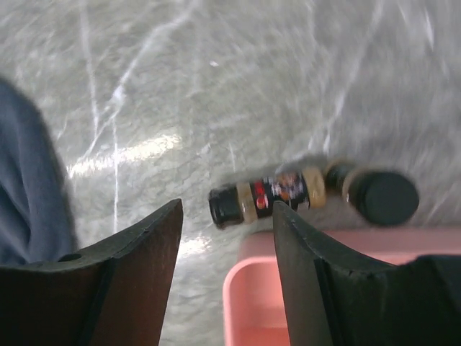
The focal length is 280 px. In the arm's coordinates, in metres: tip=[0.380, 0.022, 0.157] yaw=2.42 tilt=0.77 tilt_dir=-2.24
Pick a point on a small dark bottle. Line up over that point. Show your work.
Small dark bottle: pixel (383, 196)
Spot straight below the gripper: (239, 174)
Error right in the image: about 0.100 m
Error up in the image: about -0.001 m
Image right, in the arm's axes = (cos(yaw), sin(yaw)) = (cos(2.42), sin(2.42)) = (-0.751, 0.661)
Image up, in the arm's axes = (-sin(yaw), cos(yaw)) = (-0.661, -0.751)
Move = error right * image right + error up * image up = 0.100 * (-0.751, 0.661) + (-0.001) * (-0.661, -0.751) = (-0.074, 0.067) m
Target = tip + move = (0.380, 0.022) + (-0.074, 0.067) = (0.306, 0.089) m
Length of the move = sqrt((-0.074)^2 + 0.067^2) = 0.100 m
Lined up before moving (within 0.02 m)? 0.100 >= 0.02, so no
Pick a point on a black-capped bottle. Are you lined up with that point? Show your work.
Black-capped bottle: pixel (242, 202)
Spot straight below the gripper: (239, 174)
Error right in the image: about 0.006 m
Error up in the image: about -0.020 m
Image right, in the arm's axes = (cos(yaw), sin(yaw)) = (cos(2.42), sin(2.42)) = (-0.751, 0.661)
Image up, in the arm's axes = (-sin(yaw), cos(yaw)) = (-0.661, -0.751)
Move = error right * image right + error up * image up = 0.006 * (-0.751, 0.661) + (-0.020) * (-0.661, -0.751) = (0.009, 0.019) m
Target = tip + move = (0.380, 0.022) + (0.009, 0.019) = (0.389, 0.041) m
Length of the move = sqrt(0.009^2 + 0.019^2) = 0.021 m
Lined up (within 0.02 m)? 0.021 >= 0.02, so no
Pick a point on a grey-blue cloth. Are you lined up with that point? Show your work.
Grey-blue cloth: pixel (36, 233)
Spot straight below the gripper: (239, 174)
Error right in the image: about -0.203 m
Error up in the image: about -0.059 m
Image right, in the arm's axes = (cos(yaw), sin(yaw)) = (cos(2.42), sin(2.42)) = (-0.751, 0.661)
Image up, in the arm's axes = (-sin(yaw), cos(yaw)) = (-0.661, -0.751)
Move = error right * image right + error up * image up = -0.203 * (-0.751, 0.661) + (-0.059) * (-0.661, -0.751) = (0.191, -0.090) m
Target = tip + move = (0.380, 0.022) + (0.191, -0.090) = (0.571, -0.068) m
Length of the move = sqrt(0.191^2 + (-0.090)^2) = 0.211 m
Lined up (within 0.02 m)? 0.211 >= 0.02, so no
